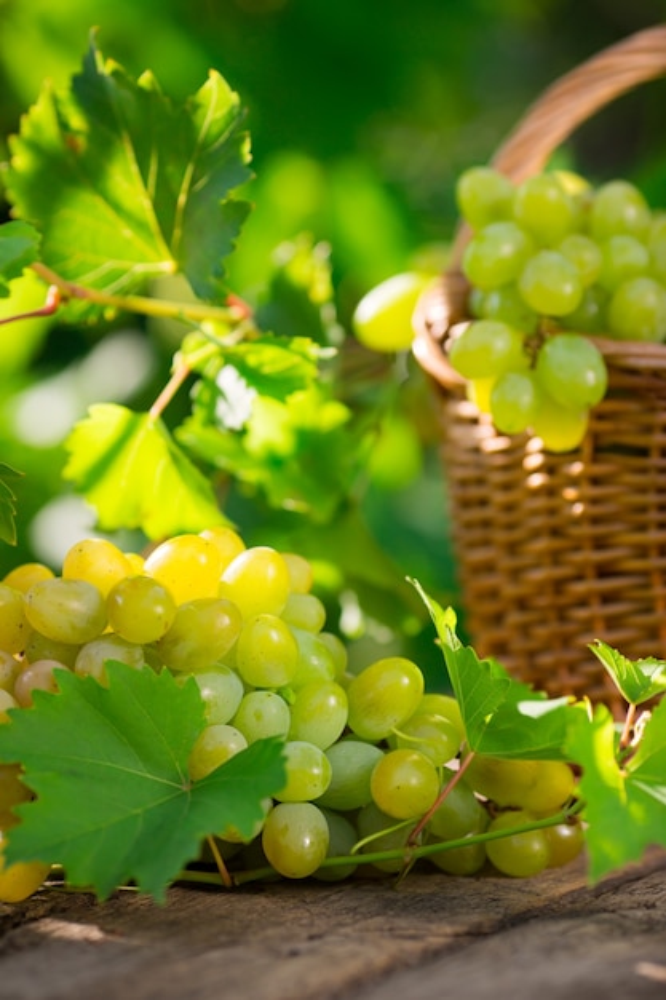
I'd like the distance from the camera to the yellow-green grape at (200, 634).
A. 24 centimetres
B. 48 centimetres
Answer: B.
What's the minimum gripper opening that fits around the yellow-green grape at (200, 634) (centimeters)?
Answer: 2 centimetres
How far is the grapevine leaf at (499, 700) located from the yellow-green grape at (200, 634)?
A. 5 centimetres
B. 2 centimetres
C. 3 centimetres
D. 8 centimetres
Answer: D.
